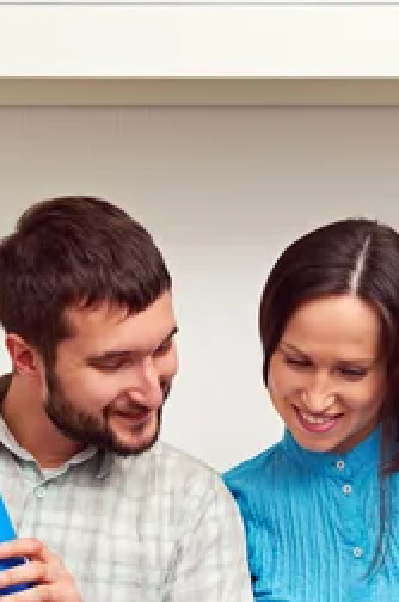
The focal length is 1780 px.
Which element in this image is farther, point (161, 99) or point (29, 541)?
point (161, 99)

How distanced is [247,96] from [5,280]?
661 millimetres

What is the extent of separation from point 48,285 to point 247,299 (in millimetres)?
724

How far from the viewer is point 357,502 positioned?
1.99 metres

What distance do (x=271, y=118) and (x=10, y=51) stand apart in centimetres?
48

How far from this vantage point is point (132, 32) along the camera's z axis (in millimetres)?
2153

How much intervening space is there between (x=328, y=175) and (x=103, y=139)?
317mm

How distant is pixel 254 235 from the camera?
250 centimetres

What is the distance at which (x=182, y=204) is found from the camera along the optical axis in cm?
249

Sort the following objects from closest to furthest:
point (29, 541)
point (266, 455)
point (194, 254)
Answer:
point (29, 541), point (266, 455), point (194, 254)

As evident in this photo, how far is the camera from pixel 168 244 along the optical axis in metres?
2.48

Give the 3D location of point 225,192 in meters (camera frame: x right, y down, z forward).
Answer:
(0.04, -0.15, 2.49)

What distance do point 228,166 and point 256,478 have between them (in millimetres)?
596

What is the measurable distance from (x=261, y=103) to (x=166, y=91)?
0.54ft

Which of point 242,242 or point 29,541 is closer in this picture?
point 29,541

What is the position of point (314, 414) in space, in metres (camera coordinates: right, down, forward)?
(0.13, 0.12, 1.94)

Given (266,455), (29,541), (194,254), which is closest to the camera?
(29,541)

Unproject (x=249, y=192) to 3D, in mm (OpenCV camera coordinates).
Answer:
(70, -151, 2493)

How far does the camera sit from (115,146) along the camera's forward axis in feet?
8.13

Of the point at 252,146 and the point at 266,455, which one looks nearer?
the point at 266,455

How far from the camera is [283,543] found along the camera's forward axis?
6.53ft

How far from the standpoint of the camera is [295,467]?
2030 millimetres

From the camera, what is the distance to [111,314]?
5.86ft
